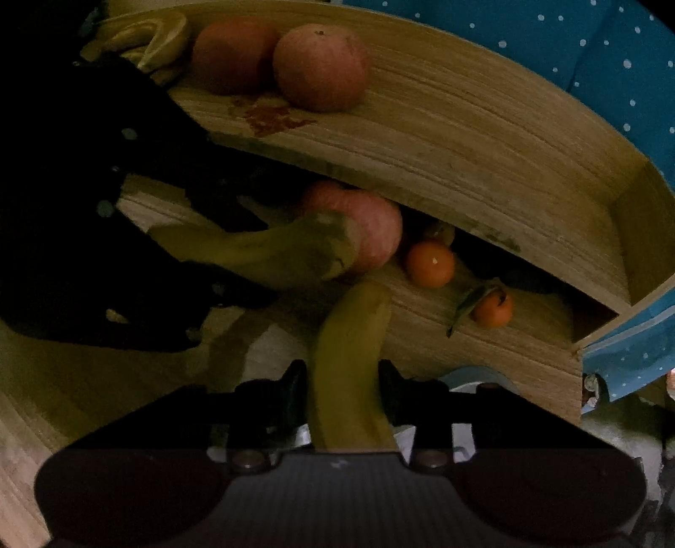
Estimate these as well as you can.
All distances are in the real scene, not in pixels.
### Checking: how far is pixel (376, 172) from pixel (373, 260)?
49 mm

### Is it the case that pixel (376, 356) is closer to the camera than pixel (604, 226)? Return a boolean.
true

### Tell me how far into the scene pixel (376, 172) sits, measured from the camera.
162 mm

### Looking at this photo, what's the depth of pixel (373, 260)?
175 mm

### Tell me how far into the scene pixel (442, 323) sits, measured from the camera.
196 mm

